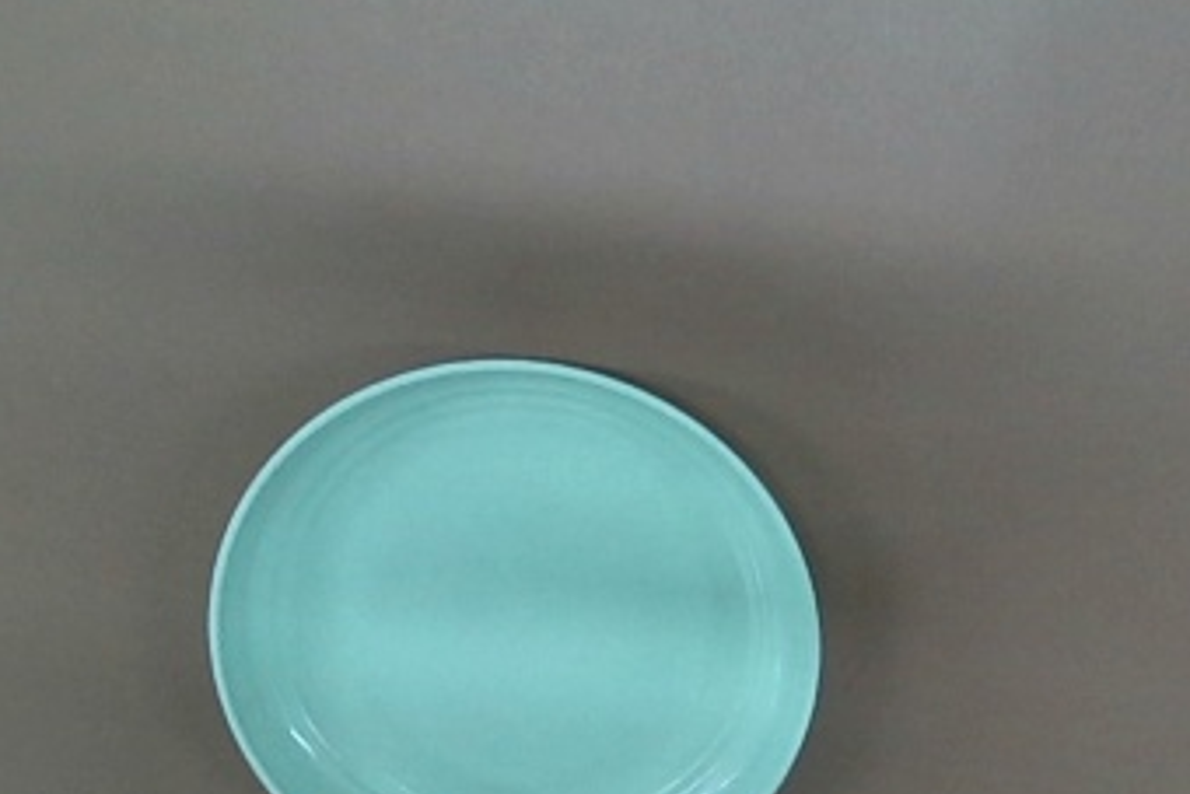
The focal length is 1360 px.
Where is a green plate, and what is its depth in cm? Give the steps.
Location: (516, 606)
Endpoints: (211, 636), (817, 636)
Apparent size = 817 - 211 = 606 px
Actual size ≈ 19.5 cm
Distance = focal length * actual size / apparent size = 1360 * 19.5 / 606 = 43.8 cm
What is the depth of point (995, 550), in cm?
45.1
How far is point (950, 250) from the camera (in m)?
0.417
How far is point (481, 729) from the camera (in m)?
0.470
